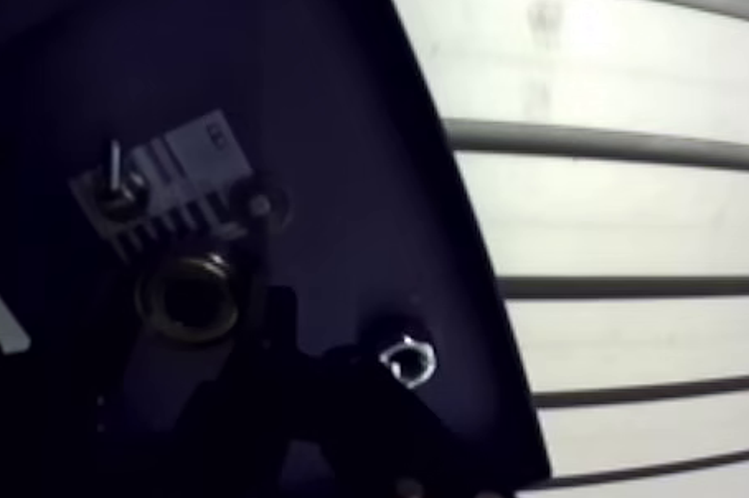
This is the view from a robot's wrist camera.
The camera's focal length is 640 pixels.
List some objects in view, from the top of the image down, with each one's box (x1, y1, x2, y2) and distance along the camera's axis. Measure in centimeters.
metal bolt: [101, 140, 150, 221]; 16.8 cm
small brass part: [137, 252, 239, 345]; 17.8 cm

